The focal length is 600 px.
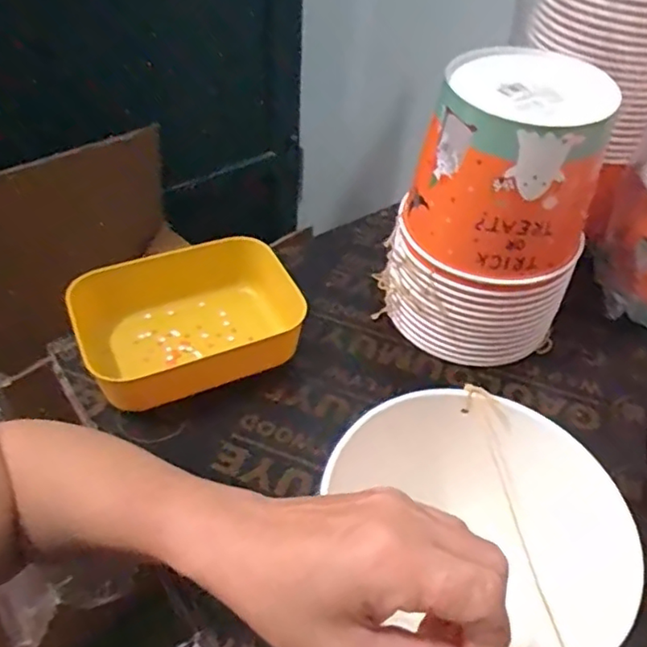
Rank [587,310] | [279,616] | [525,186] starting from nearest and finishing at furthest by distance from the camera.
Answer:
1. [279,616]
2. [525,186]
3. [587,310]

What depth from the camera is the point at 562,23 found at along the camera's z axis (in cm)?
55.2

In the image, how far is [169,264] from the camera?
57.8 cm

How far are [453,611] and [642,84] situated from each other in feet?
1.68

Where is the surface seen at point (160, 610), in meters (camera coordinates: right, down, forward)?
(-0.196, 0.344, 0.720)

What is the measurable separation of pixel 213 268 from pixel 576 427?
36.8 cm

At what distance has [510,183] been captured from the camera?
44.3 cm

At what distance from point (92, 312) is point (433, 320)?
0.32m

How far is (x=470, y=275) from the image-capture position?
506 mm

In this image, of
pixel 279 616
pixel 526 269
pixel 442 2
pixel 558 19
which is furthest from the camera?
pixel 442 2

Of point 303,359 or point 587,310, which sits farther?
point 587,310

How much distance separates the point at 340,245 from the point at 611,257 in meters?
0.29

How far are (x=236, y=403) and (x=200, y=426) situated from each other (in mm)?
36

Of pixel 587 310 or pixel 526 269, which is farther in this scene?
pixel 587 310

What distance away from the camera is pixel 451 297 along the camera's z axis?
52.4 centimetres

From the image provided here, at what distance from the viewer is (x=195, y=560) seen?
257 millimetres

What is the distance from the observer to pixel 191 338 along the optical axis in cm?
57.9

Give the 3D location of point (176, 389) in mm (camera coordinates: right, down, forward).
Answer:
(-124, 55, 505)

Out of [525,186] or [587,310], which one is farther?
[587,310]

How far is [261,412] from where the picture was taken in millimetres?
523

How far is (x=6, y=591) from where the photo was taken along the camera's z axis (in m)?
0.68

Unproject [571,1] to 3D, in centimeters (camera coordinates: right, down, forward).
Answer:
(21.9, -28.5, 53.1)

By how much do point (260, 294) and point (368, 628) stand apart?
1.328 ft
